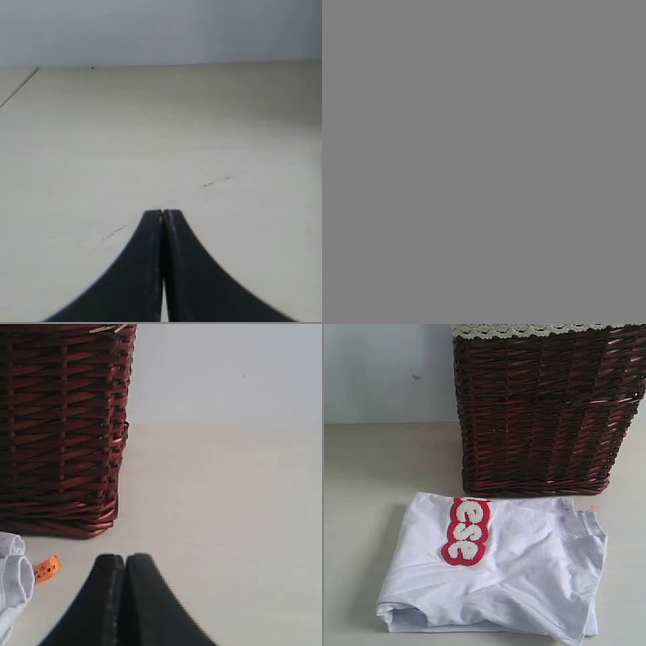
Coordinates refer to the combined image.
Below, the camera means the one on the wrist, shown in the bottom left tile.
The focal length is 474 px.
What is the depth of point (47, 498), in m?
0.434
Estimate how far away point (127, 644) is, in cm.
9.9
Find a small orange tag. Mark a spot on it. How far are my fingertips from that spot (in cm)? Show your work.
Where the fingertips would meet: pixel (119, 584), depth ~ 12.0 cm
Small orange tag: pixel (47, 569), depth ~ 40.3 cm
Ahead = object depth - fingertip depth = 40.3 - 12.0 = 28.3 cm
Right of the fingertips ~ -6.2 cm
Down from the fingertips ~ 6.3 cm
Straight-line distance = sqrt(ahead**2 + right**2 + down**2) = sqrt(28.3**2 + (-6.2)**2 + 6.3**2) = 29.6 cm
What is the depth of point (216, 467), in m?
0.578
